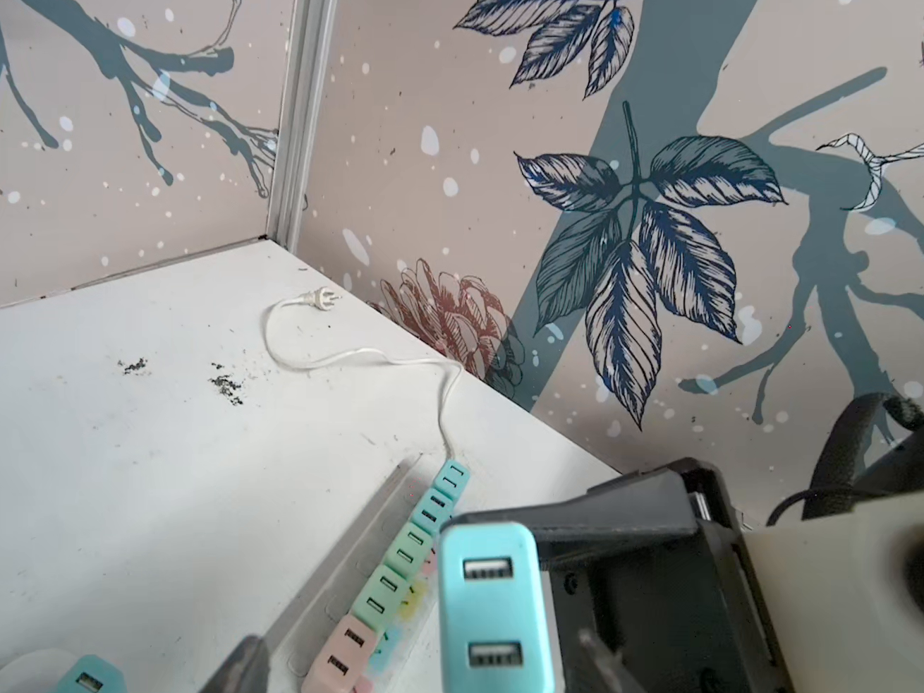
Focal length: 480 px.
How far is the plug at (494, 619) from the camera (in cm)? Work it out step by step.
True size: about 2.6 cm
Edges: (440, 622), (545, 617)
Apparent size = sqrt((545 - 440)^2 + (622 - 617)^2) = 105 px
Depth = focal length * true size / apparent size = 480 * 2.6 / 105 = 11.9 cm
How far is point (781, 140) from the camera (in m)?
0.462
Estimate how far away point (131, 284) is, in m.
0.591
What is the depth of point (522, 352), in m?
0.704
